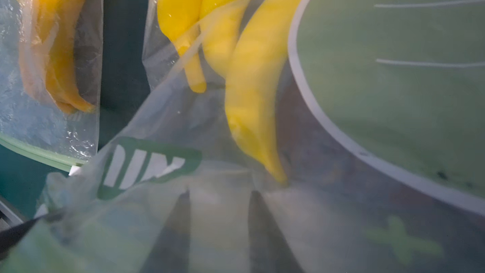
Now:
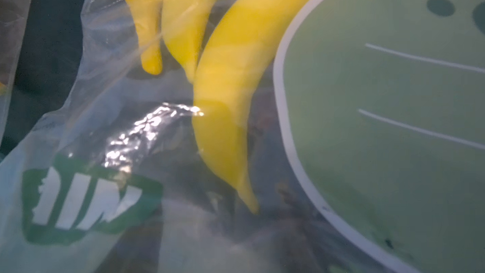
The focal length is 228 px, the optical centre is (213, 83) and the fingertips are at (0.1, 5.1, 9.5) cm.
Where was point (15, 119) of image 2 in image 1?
[105, 129]
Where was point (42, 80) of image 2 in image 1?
[117, 96]
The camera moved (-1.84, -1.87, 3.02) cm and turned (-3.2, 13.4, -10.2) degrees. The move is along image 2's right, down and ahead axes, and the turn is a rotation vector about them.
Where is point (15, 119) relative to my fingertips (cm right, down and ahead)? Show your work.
In image 1: (105, 129)
Lens distortion: small, but non-square pixels can throw off triangulation
Depth by eye ≈ 17.0 cm
Right of the camera = (x − centre x) × depth / focal length = (15 − 213) × 17.0 / 228 = -14.8 cm
Down from the camera = (y − centre y) × depth / focal length = (119 − 83) × 17.0 / 228 = 2.7 cm
Offset = (right, down, depth) − fingertips = (-14.8, 2.7, 17.0) − (0.1, 5.1, 9.5) = (-14.9, -2.4, 7.5) cm
Between the fingers? no
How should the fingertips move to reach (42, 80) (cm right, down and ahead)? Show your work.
In image 1: (117, 96)
Lens distortion: small
With the camera's turn undone = (117, 96) rotated by (3.2, -13.4, 10.2) degrees = (46, 59)
Disparity in y = 59 − 80 = -21 px
Pixels from centre = 59 − 83 = -24 px
Depth = (focal length × move down − pixels from centre × move ahead) / disparity = (228 × (-1.87) − (-24) × 3.02) / (-21) = (-426.36 − (-72.48)) / (-21) = -353.88 / (-21) = 16.9 cm
Right of the camera = (x − centre x) × depth / focal length = (42 − 213) × 16.9 / 228 = -12.7 cm
Down from the camera = (y − centre y) × depth / focal length = (80 − 83) × 16.9 / 228 = -0.2 cm
Offset = (right, down, depth) − fingertips = (-12.7, -0.2, 16.9) − (0.1, 5.1, 9.5) = (-12.8, -5.3, 7.4) cm
Between the fingers? no
